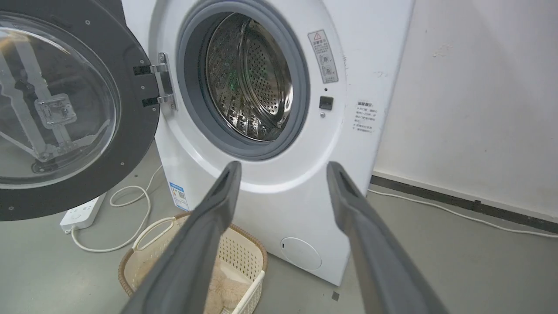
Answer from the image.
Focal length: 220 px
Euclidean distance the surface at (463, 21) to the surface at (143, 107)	35.5 inches
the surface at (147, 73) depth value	19.4 inches
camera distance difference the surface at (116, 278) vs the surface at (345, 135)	8.5 inches
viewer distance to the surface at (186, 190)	26.9 inches
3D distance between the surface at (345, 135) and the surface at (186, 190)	21.4 inches
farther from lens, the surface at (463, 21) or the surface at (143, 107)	the surface at (463, 21)
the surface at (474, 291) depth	21.1 inches
